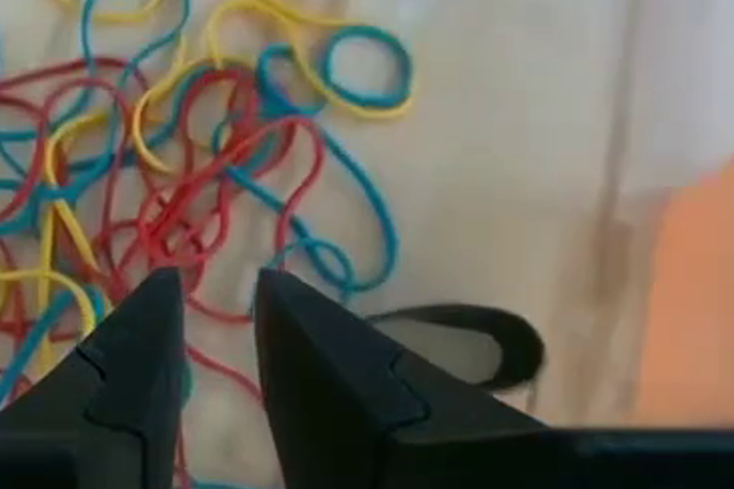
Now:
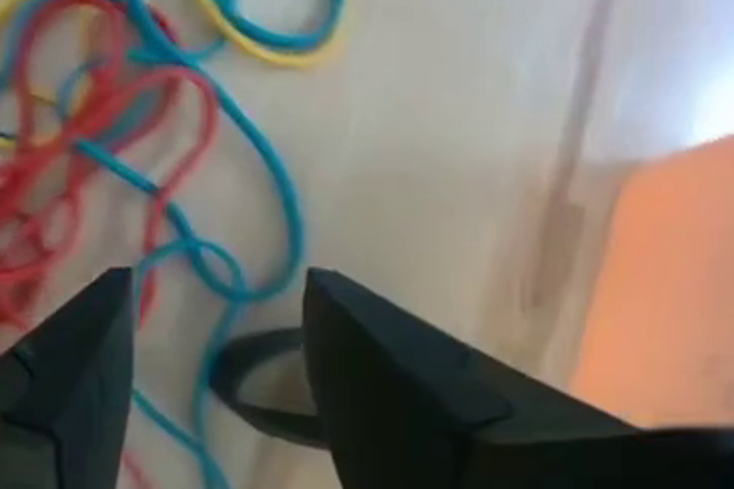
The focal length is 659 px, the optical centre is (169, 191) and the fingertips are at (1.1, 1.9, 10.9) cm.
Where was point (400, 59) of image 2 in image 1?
[462, 113]
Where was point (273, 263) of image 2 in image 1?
[375, 262]
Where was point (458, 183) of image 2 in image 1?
[520, 204]
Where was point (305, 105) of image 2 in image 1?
[391, 146]
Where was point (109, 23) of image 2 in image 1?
[243, 91]
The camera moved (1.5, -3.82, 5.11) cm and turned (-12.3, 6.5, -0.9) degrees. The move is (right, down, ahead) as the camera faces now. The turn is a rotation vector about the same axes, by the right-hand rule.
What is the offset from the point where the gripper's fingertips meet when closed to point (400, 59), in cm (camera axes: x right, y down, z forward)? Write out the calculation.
Match in image 1: (462, 113)
Lens distortion: small
Corrected for the turn = (462, 113) rotated by (12.3, -6.5, 0.9) degrees = (390, -26)
Disparity in y = -26 − 59 = -85 px
Pixels from centre = -26 − 191 = -217 px
Depth = (focal length × move down − pixels from centre × move ahead) ÷ disparity = (659 × (-3.82) − (-217) × 5.11) ÷ (-85) = (-2517.38 − (-1108.87)) ÷ (-85) = -1408.51 ÷ (-85) = 16.6 cm
Right of the camera = (x − centre x) × depth ÷ focal length = (400 − 169) × 16.6 ÷ 659 = 5.8 cm
Down from the camera = (y − centre y) × depth ÷ focal length = (59 − 191) × 16.6 ÷ 659 = -3.3 cm
Offset = (right, down, depth) − fingertips = (5.8, -3.3, 16.6) − (1.1, 1.9, 10.9) = (4.7, -5.2, 5.7) cm
Between the fingers? no
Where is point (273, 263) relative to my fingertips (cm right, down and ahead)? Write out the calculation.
Match in image 1: (375, 262)
Lens distortion: small
Corrected for the turn = (375, 262) rotated by (12.3, -6.5, 0.9) degrees = (295, 122)
Disparity in y = 122 − 263 = -141 px
Pixels from centre = 122 − 191 = -69 px
Depth = (focal length × move down − pixels from centre × move ahead) ÷ disparity = (659 × (-3.82) − (-69) × 5.11) ÷ (-141) = (-2517.38 − (-352.59)) ÷ (-141) = -2164.79 ÷ (-141) = 15.4 cm
Right of the camera = (x − centre x) × depth ÷ focal length = (273 − 169) × 15.4 ÷ 659 = 2.4 cm
Down from the camera = (y − centre y) × depth ÷ focal length = (263 − 191) × 15.4 ÷ 659 = 1.7 cm
Offset = (right, down, depth) − fingertips = (2.4, 1.7, 15.4) − (1.1, 1.9, 10.9) = (1.3, -0.2, 4.5) cm
Between the fingers? no
